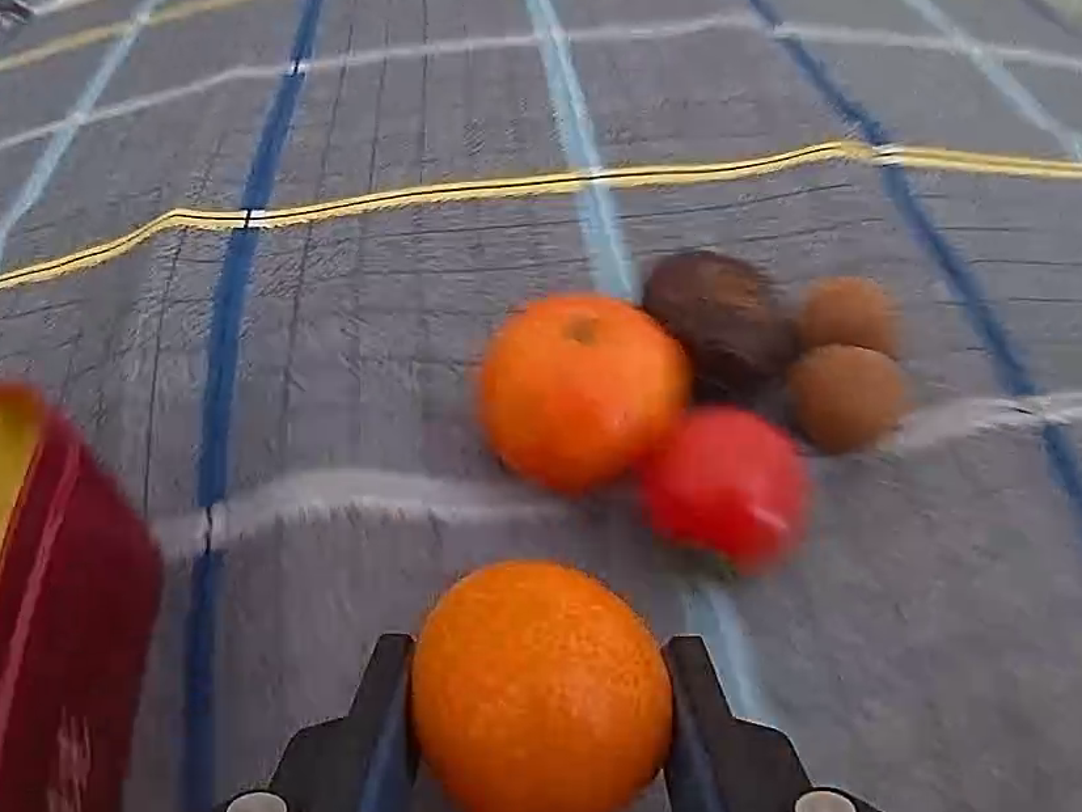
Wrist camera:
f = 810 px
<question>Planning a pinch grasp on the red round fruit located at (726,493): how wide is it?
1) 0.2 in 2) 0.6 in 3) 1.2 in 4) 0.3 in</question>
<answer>3</answer>
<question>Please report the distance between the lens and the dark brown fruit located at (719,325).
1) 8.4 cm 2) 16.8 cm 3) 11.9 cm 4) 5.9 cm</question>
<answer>2</answer>
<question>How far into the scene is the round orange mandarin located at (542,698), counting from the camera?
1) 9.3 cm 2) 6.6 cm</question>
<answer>1</answer>
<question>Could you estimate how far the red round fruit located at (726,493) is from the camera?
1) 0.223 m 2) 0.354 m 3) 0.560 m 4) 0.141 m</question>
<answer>4</answer>
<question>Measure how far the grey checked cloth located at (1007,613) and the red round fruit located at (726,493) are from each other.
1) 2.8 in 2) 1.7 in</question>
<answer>1</answer>
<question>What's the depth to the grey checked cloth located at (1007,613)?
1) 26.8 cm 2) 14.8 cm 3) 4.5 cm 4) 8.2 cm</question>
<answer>2</answer>
